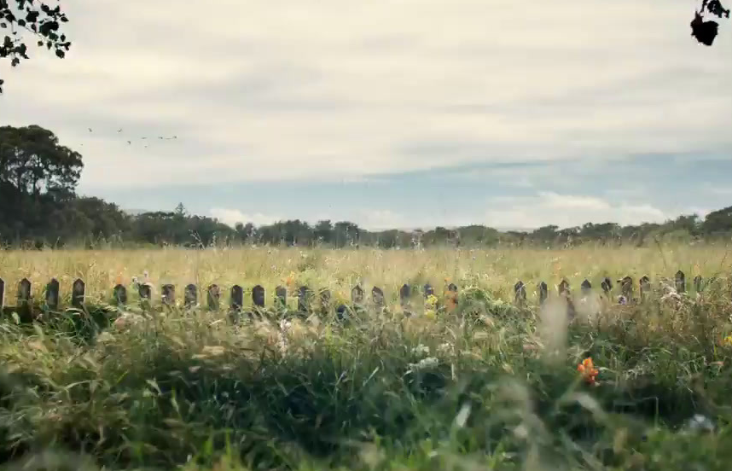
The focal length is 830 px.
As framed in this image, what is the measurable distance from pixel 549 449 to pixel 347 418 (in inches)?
63.1

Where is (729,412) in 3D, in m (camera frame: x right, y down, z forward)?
(1.55, 0.76, 3.57)

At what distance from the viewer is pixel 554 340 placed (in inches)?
178

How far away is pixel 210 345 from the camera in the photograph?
16.1 feet

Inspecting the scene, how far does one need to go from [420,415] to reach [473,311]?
2873 mm

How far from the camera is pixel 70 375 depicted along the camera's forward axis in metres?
4.72

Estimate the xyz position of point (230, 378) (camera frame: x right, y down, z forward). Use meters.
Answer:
(-0.75, 0.79, 4.59)

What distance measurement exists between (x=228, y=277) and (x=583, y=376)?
6.01 meters

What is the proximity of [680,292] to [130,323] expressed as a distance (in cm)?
441

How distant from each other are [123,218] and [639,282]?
12399mm

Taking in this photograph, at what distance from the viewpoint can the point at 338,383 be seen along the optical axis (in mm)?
4492

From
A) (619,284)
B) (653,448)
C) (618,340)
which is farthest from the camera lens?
(619,284)

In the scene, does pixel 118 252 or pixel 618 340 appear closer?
pixel 618 340

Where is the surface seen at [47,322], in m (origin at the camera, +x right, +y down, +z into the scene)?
(-2.49, 0.68, 6.49)

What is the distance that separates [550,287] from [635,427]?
6133mm

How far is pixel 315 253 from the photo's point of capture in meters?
10.9

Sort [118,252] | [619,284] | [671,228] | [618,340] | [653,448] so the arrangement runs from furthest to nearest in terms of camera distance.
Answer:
[671,228] > [118,252] > [619,284] > [618,340] > [653,448]

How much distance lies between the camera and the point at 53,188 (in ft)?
63.5

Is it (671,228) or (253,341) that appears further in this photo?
(671,228)

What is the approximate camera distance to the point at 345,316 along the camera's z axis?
5.83 m

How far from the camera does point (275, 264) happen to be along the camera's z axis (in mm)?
10437

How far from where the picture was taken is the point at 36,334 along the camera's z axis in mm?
6412

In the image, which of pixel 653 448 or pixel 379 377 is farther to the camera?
pixel 379 377
